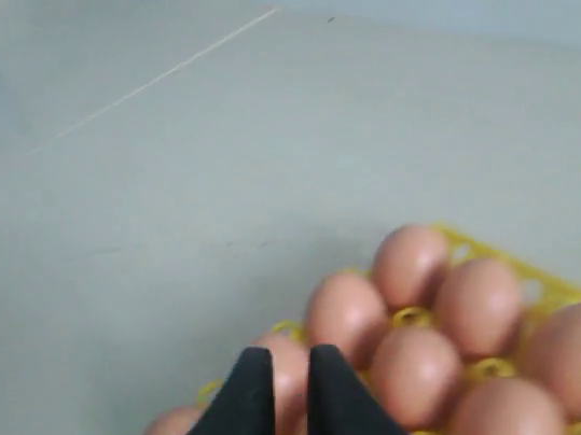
The distance between the camera and the brown eggs comes out to 234 millimeters.
The lateral move that lines the hand up with the brown eggs is 58 millimeters right.
